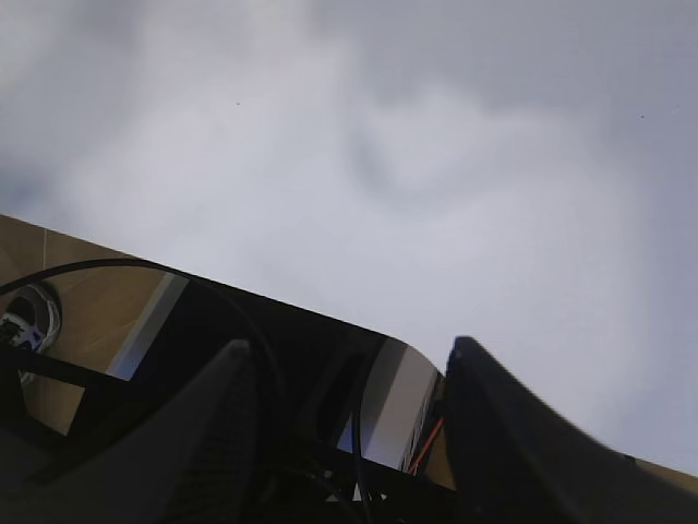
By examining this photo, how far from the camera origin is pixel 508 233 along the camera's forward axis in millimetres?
267

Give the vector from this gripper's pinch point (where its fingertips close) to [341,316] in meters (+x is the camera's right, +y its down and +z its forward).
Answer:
(-0.004, 0.017, 0.182)

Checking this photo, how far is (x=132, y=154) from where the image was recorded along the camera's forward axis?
30.0cm

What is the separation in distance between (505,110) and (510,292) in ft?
0.30

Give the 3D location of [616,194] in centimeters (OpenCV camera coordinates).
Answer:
(12.3, -2.1, 24.9)

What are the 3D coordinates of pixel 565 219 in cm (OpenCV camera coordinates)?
(10.3, -1.0, 25.8)

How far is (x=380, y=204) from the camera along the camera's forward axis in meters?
0.28

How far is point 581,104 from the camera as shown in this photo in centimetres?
24.1

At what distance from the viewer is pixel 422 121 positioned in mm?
259

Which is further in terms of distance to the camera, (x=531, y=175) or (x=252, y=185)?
(x=252, y=185)

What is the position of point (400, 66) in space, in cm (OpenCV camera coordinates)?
(2.3, -8.3, 25.3)

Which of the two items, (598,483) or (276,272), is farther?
(276,272)

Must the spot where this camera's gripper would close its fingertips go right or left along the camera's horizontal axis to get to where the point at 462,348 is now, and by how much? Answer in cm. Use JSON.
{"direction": "right", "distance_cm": 2.4}

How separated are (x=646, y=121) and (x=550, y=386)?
0.14 metres

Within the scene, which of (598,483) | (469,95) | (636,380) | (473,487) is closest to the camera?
(598,483)

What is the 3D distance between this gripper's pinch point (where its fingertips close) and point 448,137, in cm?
16.4

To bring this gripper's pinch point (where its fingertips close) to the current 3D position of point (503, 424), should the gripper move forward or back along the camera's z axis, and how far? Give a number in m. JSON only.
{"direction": "back", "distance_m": 0.038}

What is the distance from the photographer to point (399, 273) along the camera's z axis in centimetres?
28.7

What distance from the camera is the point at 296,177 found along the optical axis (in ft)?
0.93

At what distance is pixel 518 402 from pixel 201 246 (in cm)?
25.0

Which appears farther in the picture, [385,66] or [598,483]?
[385,66]

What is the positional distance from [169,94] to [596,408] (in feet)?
0.92

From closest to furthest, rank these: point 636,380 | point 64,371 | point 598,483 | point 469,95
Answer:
1. point 598,483
2. point 469,95
3. point 636,380
4. point 64,371

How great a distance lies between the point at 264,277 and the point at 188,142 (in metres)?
0.09

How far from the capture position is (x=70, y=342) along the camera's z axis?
4.486 feet

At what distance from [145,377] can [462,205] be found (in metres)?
0.44

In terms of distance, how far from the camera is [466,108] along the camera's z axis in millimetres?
253
